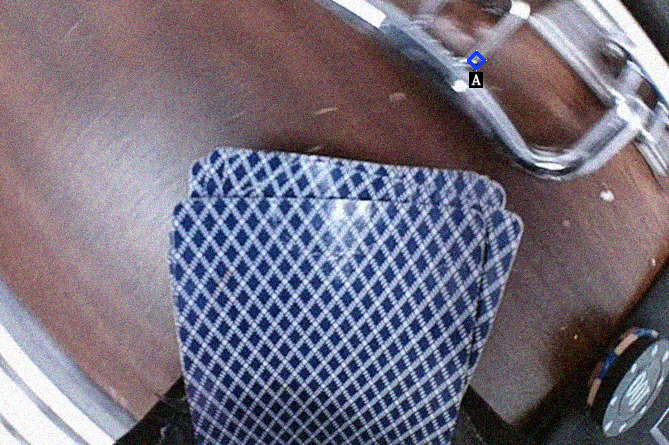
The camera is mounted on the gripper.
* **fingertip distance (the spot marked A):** 0.095 m
